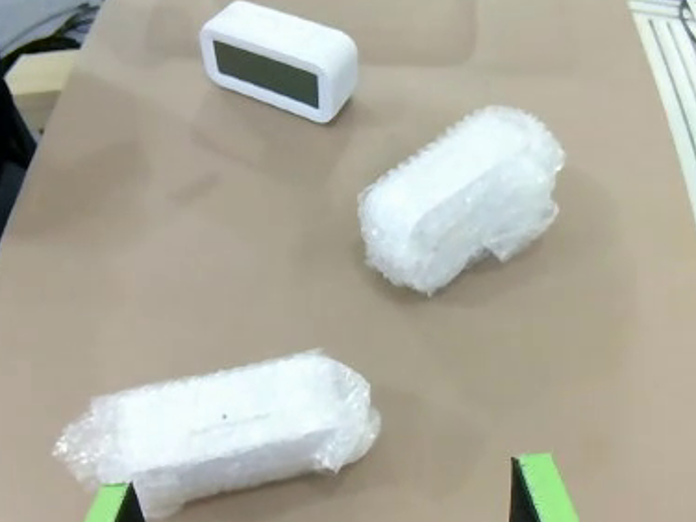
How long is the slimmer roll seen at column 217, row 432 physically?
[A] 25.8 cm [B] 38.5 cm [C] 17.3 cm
C
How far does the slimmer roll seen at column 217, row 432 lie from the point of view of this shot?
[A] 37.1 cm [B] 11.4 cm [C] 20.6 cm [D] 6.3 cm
A
